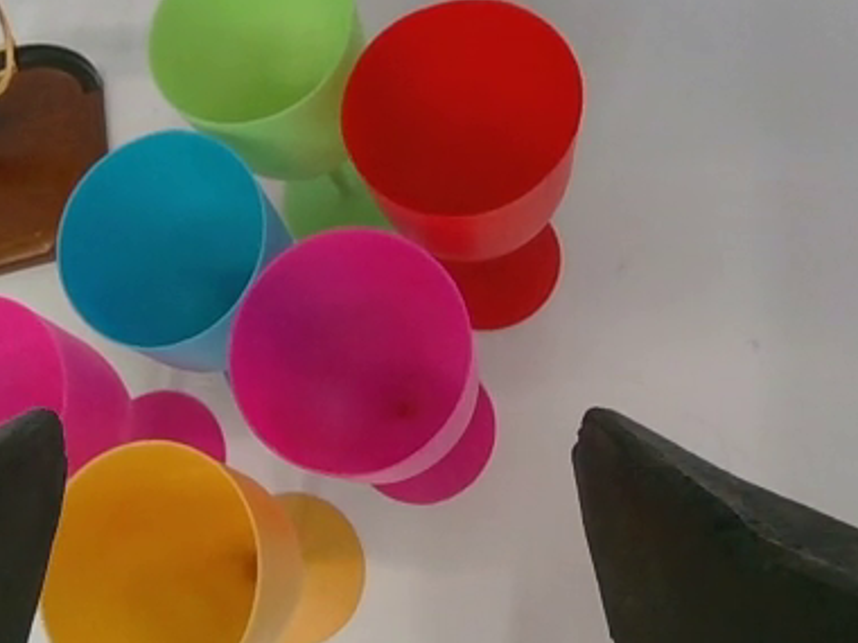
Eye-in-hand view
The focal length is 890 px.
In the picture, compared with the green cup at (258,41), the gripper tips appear lower.
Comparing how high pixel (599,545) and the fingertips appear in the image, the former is lower.
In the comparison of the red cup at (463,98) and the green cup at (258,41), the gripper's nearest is the red cup.
